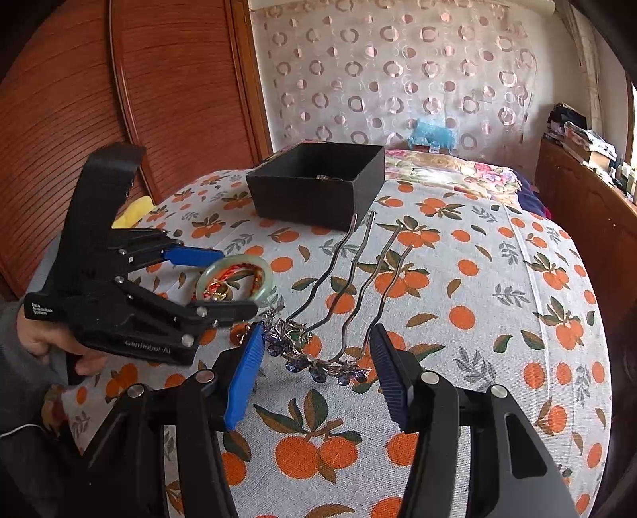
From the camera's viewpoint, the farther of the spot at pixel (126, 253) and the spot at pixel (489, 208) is the spot at pixel (489, 208).
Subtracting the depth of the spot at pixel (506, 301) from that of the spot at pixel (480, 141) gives fifty-one inches.
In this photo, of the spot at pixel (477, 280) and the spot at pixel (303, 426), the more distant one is the spot at pixel (477, 280).
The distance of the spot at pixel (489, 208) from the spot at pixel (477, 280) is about six inches.
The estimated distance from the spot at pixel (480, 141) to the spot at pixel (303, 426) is eighty-five inches.
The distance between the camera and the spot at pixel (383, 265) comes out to eight inches.
